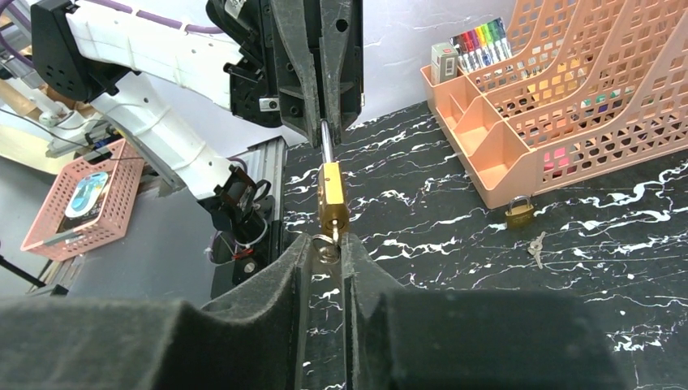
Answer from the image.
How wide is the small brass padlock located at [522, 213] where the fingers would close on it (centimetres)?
Roughly 3.8 centimetres.

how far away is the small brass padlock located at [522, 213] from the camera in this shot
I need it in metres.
Roughly 0.470 metres.

